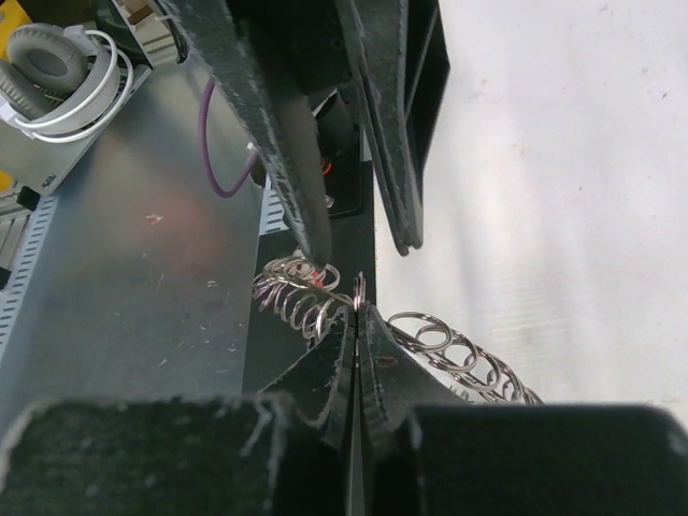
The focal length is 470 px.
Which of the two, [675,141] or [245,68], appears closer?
[245,68]

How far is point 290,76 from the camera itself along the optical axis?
0.464ft

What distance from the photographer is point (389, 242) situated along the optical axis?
0.433 metres

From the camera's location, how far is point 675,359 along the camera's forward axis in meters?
0.308

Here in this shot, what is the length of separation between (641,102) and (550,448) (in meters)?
0.477

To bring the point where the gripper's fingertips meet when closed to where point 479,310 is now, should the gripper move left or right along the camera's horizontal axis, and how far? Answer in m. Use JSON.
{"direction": "right", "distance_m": 0.106}

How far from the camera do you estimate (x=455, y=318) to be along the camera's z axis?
1.237 feet

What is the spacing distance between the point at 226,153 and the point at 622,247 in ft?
1.457

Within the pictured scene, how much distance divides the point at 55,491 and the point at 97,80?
73.5 centimetres

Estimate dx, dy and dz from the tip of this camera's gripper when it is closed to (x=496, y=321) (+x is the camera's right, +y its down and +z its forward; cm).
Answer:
(11.7, 3.2, 21.5)

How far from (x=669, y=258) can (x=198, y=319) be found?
0.420 meters

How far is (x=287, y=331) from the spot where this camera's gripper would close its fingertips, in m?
0.291

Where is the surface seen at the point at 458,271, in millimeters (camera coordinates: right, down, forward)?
(99, 12, 395)

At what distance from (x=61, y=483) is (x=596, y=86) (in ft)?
1.663

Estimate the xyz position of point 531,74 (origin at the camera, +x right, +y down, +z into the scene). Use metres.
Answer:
(0.191, -0.186, 0.463)

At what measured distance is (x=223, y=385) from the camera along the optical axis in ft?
1.408

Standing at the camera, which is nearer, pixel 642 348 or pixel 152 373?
pixel 642 348

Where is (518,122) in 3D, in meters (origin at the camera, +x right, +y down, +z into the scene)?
(0.169, -0.132, 0.443)

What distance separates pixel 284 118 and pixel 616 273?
314 millimetres

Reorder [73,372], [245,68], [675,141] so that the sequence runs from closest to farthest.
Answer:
[245,68] < [675,141] < [73,372]

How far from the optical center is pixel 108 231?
0.592 m

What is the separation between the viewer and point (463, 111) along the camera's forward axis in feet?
1.553

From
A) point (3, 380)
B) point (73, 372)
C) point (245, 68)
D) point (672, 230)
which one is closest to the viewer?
point (245, 68)

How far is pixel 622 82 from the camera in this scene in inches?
16.57

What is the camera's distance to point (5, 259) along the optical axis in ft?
2.123

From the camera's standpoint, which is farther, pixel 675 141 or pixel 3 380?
pixel 3 380

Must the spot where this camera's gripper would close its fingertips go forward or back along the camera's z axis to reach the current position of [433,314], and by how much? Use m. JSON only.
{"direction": "forward", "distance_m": 0.237}
